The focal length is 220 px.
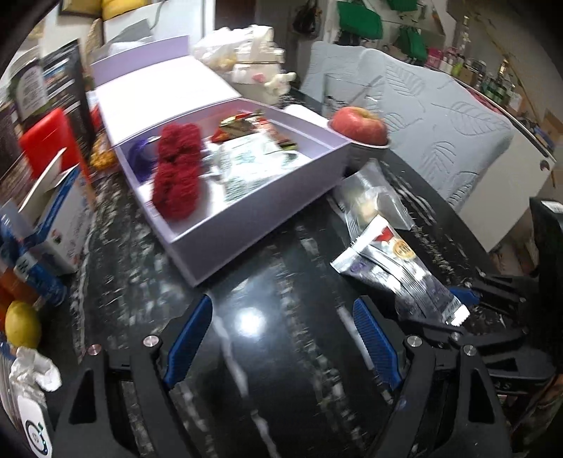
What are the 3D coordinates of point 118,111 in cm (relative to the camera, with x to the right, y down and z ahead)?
(-25.4, -19.8, 22.2)

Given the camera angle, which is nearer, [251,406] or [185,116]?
[251,406]

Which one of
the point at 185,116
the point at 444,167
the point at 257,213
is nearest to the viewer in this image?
the point at 257,213

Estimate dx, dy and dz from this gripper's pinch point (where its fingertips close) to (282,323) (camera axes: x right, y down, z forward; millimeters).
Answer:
(1, 30, 24)

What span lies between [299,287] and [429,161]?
42.5cm

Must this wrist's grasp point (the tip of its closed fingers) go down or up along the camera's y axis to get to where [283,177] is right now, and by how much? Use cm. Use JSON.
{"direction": "up", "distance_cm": 8.4}

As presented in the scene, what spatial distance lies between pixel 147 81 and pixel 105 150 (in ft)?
0.491

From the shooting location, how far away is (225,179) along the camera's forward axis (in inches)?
7.92

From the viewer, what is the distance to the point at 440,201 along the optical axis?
269 millimetres

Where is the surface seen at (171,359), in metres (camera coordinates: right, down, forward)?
(-0.041, 0.045, 0.064)

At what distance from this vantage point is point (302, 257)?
193 millimetres

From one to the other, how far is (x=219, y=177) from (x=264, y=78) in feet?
0.734

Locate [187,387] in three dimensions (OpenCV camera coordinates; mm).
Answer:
(-67, 106, 117)

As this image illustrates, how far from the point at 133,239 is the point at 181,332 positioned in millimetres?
165

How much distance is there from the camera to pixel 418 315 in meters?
0.128

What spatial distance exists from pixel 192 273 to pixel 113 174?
0.262 metres

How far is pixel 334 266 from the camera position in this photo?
18.8 centimetres

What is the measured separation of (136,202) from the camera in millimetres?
224

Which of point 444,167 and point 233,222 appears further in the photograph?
point 444,167

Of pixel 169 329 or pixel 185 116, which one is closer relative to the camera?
pixel 169 329

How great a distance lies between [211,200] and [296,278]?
126 mm

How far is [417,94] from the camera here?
355 mm

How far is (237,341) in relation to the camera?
0.144 metres

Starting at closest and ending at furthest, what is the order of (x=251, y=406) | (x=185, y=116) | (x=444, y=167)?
(x=251, y=406) < (x=185, y=116) < (x=444, y=167)

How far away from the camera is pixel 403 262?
14.6 cm

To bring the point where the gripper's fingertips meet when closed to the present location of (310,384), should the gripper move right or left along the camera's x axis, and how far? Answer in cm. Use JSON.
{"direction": "right", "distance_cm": 2.2}

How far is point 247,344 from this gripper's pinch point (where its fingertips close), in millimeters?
51
